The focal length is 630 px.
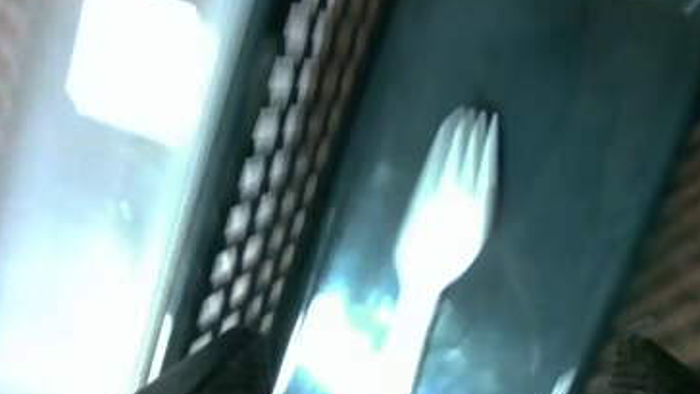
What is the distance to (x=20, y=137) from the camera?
0.25 meters

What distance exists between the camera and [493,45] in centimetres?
19.1

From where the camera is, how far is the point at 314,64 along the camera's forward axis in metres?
0.16

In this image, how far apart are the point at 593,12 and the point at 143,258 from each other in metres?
0.18

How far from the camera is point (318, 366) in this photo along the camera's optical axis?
0.748ft

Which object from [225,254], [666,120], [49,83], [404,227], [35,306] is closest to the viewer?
[225,254]

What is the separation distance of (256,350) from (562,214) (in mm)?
132

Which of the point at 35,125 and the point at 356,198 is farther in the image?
the point at 35,125

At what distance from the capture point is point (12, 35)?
22.5 cm

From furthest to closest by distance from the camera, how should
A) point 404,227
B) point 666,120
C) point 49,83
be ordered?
point 49,83, point 404,227, point 666,120

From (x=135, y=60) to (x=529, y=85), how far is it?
0.455 feet

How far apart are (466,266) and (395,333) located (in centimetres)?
3.4

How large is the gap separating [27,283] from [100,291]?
0.03 m

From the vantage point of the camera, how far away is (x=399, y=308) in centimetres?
21.6

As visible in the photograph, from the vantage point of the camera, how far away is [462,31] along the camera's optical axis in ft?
0.63

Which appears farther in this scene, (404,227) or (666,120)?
(404,227)

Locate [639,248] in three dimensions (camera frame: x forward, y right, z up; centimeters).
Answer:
(19.4, 9.4, -1.7)

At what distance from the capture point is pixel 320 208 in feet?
0.70

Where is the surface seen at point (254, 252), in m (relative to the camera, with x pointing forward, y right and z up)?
(0.177, -0.025, -0.015)

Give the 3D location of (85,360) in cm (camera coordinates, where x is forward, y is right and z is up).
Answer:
(26.4, -10.1, -6.3)

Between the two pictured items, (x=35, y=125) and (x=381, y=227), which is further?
(x=35, y=125)

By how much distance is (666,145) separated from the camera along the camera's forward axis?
18.5 centimetres

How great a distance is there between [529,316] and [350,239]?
6.6cm
